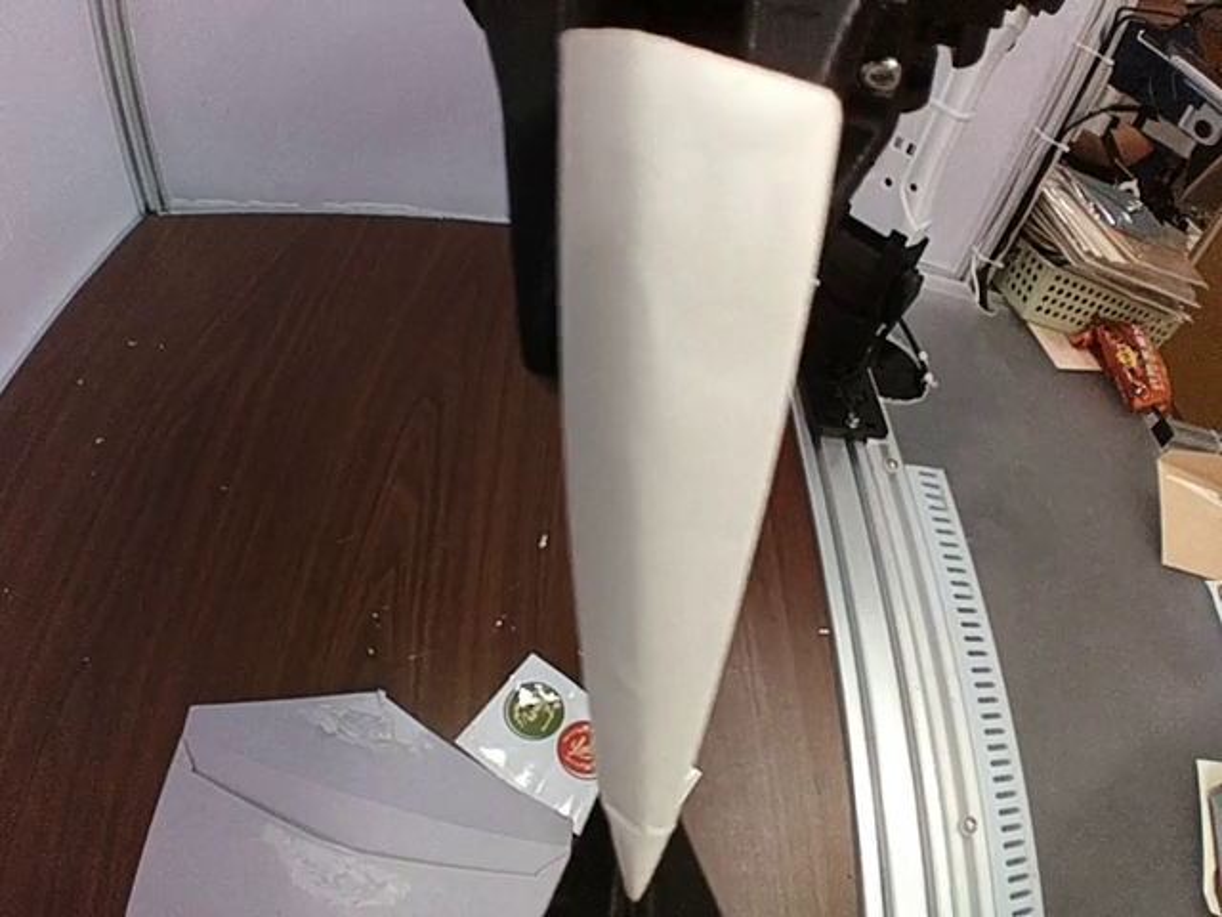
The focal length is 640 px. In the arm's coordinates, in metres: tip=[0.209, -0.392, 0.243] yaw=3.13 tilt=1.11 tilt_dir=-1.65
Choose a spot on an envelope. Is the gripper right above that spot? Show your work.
Envelope: at (316, 807)
Spot straight below the gripper: (567, 883)
Gap right in the image ~ -0.130 m
Gap up in the image ~ 0.022 m
Image right, in the arm's axes = (cos(yaw), sin(yaw)) = (cos(3.13), sin(3.13)) = (-1.000, 0.012)
Image up, in the arm's axes = (-sin(yaw), cos(yaw)) = (-0.012, -1.000)
Move = gap right * image right + gap up * image up = -0.130 * (-1.000, 0.012) + 0.022 * (-0.012, -1.000) = (0.130, -0.024) m
New position = tip + move = (0.209, -0.392) + (0.130, -0.024) = (0.339, -0.416) m
Length of the move = sqrt(0.130**2 + (-0.024)**2) = 0.132 m
Lined up (within 0.02 m)? 0.132 >= 0.02, so no
